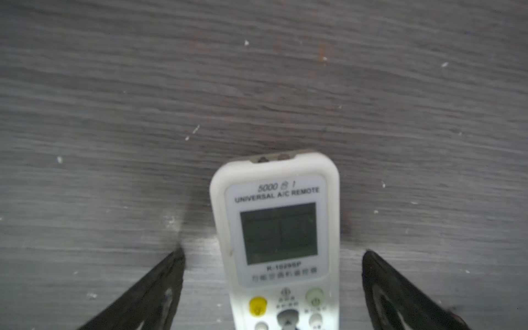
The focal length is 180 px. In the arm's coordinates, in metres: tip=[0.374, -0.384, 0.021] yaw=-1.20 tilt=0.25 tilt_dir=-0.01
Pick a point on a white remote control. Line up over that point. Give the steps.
White remote control: pixel (275, 242)
Spot straight below the gripper: (268, 264)
Offset right in the picture ≈ 0.001 m
Offset up in the picture ≈ 0.022 m
Picture right, in the arm's axes = (cos(yaw), sin(yaw)) = (cos(-1.20), sin(-1.20)) = (0.362, -0.932)
Picture up, in the arm's axes = (-sin(yaw), cos(yaw)) = (0.932, 0.362)
Move = offset right × picture right + offset up × picture up = 0.001 × (0.362, -0.932) + 0.022 × (0.932, 0.362) = (0.021, 0.007) m
New position = tip + move = (0.374, -0.384) + (0.021, 0.007) = (0.395, -0.377) m
Length of the move = √(0.021² + 0.007²) = 0.022 m
Lined up before the move (within 0.02 m)? 0.022 ≥ 0.02, so no
